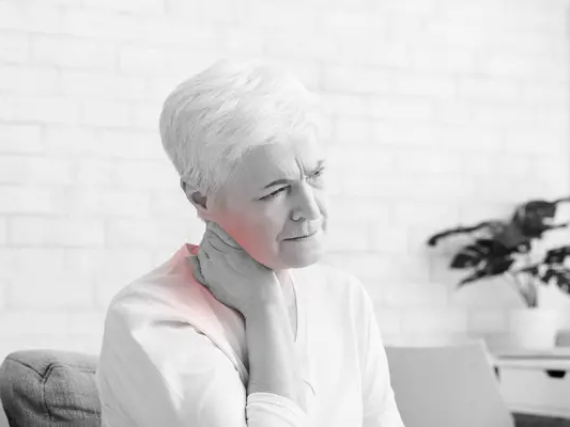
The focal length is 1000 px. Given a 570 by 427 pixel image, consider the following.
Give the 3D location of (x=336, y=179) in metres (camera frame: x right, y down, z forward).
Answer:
(0.20, -0.13, 3.98)

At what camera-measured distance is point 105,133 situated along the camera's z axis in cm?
354

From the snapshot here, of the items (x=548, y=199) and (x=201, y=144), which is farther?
(x=548, y=199)

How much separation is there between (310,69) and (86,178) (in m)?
1.01

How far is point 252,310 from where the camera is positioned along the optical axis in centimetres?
146

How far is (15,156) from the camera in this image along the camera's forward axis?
3395 mm

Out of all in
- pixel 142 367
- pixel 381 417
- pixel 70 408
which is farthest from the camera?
pixel 70 408

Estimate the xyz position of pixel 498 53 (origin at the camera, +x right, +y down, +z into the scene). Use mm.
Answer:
(923, -690, 4344)

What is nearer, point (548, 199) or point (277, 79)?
point (277, 79)

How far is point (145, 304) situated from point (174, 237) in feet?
7.36

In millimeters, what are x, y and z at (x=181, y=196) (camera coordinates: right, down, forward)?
(-380, -61, 3671)

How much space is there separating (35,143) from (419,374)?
1.51 meters

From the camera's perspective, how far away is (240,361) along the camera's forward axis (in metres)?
1.46

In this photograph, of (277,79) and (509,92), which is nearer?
(277,79)

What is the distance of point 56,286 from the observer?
11.3 feet

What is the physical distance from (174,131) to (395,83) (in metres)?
2.77

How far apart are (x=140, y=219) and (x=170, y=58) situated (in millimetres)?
603

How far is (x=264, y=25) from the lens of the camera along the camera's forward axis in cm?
385

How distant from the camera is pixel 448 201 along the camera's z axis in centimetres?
423

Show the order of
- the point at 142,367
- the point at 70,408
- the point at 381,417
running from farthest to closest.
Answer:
the point at 70,408, the point at 381,417, the point at 142,367

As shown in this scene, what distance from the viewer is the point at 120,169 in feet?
11.7

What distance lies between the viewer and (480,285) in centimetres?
432

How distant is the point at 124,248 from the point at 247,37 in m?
0.93
